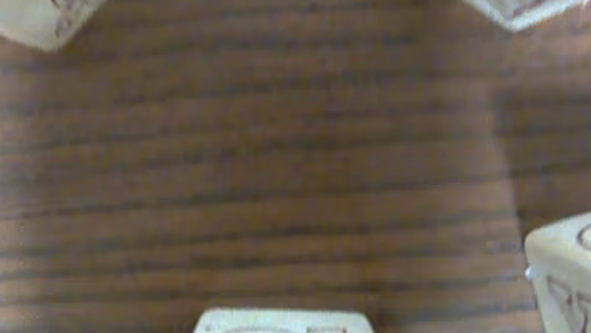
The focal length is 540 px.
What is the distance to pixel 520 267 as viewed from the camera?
98 mm

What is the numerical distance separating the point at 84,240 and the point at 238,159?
0.03 metres

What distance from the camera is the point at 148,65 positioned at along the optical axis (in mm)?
95

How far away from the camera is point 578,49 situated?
0.10 m

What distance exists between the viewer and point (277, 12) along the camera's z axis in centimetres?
9.5

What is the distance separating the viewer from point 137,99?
95mm

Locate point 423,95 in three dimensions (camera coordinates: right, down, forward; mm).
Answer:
(22, -12, 96)

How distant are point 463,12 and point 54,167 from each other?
0.08 meters

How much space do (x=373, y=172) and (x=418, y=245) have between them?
16 mm

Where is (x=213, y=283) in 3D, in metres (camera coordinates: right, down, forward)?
(-0.015, 0.021, 0.097)

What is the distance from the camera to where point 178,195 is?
0.10m

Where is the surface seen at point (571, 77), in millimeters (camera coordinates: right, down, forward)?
(48, -15, 96)

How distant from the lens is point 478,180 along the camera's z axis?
0.10 metres

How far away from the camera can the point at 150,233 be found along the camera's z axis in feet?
0.32

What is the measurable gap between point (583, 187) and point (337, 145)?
1.75 inches

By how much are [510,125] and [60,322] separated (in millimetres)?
88

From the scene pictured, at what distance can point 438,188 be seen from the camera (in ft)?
0.32

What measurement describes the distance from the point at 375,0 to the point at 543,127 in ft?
0.12
